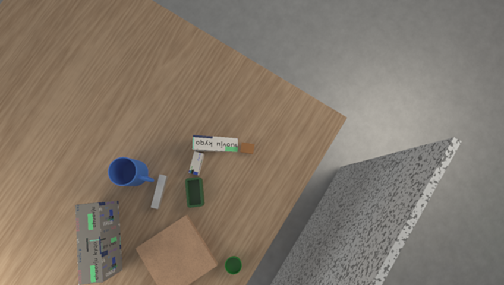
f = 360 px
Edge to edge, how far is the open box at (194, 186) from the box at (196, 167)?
0.2 in
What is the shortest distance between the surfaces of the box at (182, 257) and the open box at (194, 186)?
1.0 in
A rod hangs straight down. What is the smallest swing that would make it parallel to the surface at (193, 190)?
90 degrees
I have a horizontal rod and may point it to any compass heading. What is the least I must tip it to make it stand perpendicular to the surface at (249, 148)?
90 degrees
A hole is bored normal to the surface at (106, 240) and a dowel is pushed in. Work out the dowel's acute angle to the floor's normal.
90 degrees
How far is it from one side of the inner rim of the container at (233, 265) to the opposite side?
1.8 in
